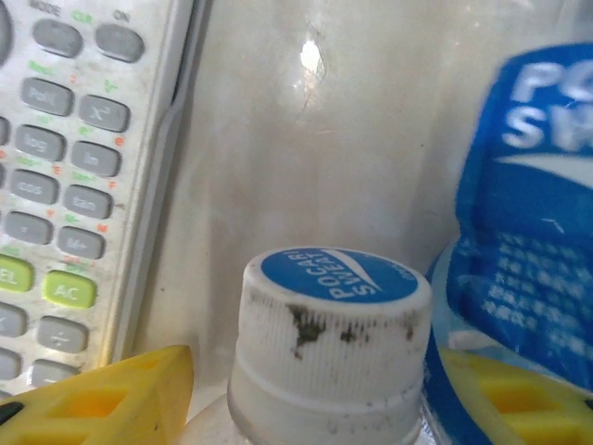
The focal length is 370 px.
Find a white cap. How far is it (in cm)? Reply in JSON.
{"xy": [328, 370], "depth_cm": 5.9}
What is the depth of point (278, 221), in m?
0.092
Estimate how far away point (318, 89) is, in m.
0.085
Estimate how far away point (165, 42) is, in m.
0.073
